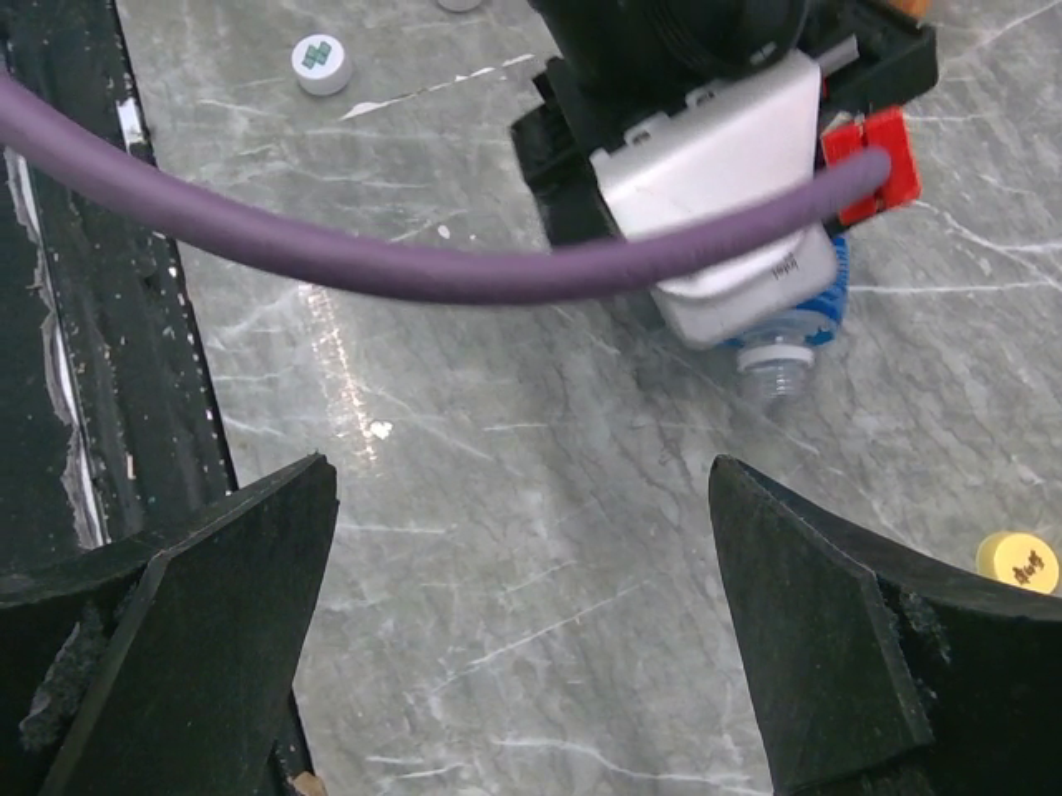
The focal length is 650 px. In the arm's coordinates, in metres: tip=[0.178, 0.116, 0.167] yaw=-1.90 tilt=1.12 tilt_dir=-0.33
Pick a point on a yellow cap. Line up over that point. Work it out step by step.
Yellow cap: pixel (1016, 559)
Going straight down, the gripper lands at: (537, 516)
Gap right in the image ~ 0.213 m
Gap up in the image ~ -0.020 m
Image right, in the arm's axes = (cos(yaw), sin(yaw)) = (cos(-1.90), sin(-1.90)) = (-0.323, -0.946)
Image up, in the arm's axes = (-sin(yaw), cos(yaw)) = (0.946, -0.323)
Move = gap right * image right + gap up * image up = 0.213 * (-0.323, -0.946) + (-0.020) * (0.946, -0.323) = (-0.088, -0.195) m
Goal = tip + move = (0.178, 0.116) + (-0.088, -0.195) = (0.090, -0.079) m
Length of the move = sqrt((-0.088)**2 + (-0.195)**2) = 0.214 m
Lined up to begin with (within 0.02 m)? 0.214 >= 0.02, so no
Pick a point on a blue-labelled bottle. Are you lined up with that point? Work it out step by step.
Blue-labelled bottle: pixel (775, 349)
Going straight down, the gripper lands at: (537, 516)
Gap right in the image ~ 0.104 m
Gap up in the image ~ 0.069 m
Image right, in the arm's axes = (cos(yaw), sin(yaw)) = (cos(-1.90), sin(-1.90)) = (-0.323, -0.946)
Image up, in the arm's axes = (-sin(yaw), cos(yaw)) = (0.946, -0.323)
Move = gap right * image right + gap up * image up = 0.104 * (-0.323, -0.946) + 0.069 * (0.946, -0.323) = (0.032, -0.121) m
Goal = tip + move = (0.178, 0.116) + (0.032, -0.121) = (0.210, -0.005) m
Length of the move = sqrt(0.032**2 + (-0.121)**2) = 0.125 m
Lined up (within 0.02 m)? 0.125 >= 0.02, so no
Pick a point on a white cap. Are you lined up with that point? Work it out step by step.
White cap: pixel (322, 67)
Going straight down, the gripper lands at: (537, 516)
Gap right in the image ~ -0.116 m
Gap up in the image ~ 0.235 m
Image right, in the arm's axes = (cos(yaw), sin(yaw)) = (cos(-1.90), sin(-1.90)) = (-0.323, -0.946)
Image up, in the arm's axes = (-sin(yaw), cos(yaw)) = (0.946, -0.323)
Move = gap right * image right + gap up * image up = -0.116 * (-0.323, -0.946) + 0.235 * (0.946, -0.323) = (0.260, 0.034) m
Goal = tip + move = (0.178, 0.116) + (0.260, 0.034) = (0.438, 0.150) m
Length of the move = sqrt(0.260**2 + 0.034**2) = 0.262 m
Lined up (within 0.02 m)? 0.262 >= 0.02, so no
